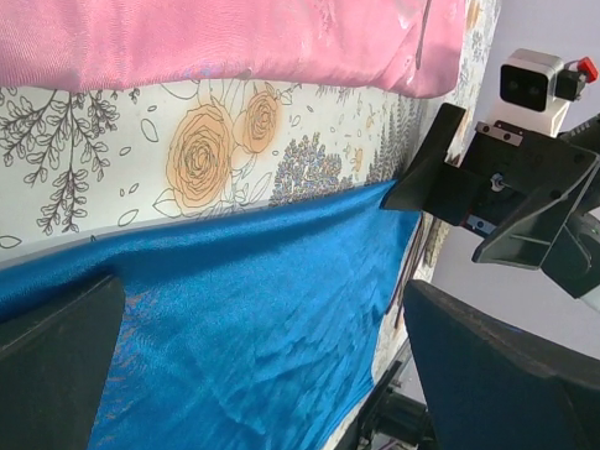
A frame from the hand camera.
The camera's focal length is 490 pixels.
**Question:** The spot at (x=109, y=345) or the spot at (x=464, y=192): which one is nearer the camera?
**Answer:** The spot at (x=109, y=345)

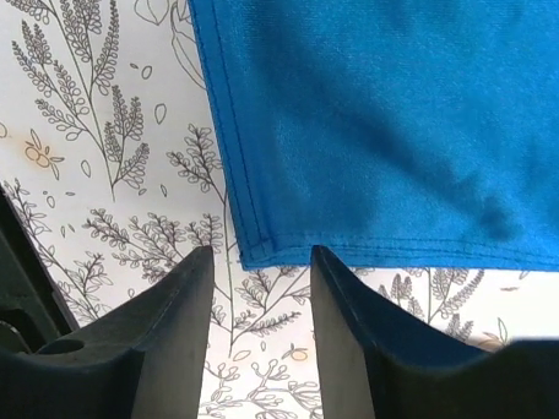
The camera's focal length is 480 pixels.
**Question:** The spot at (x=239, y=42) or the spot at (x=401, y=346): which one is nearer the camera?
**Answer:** The spot at (x=401, y=346)

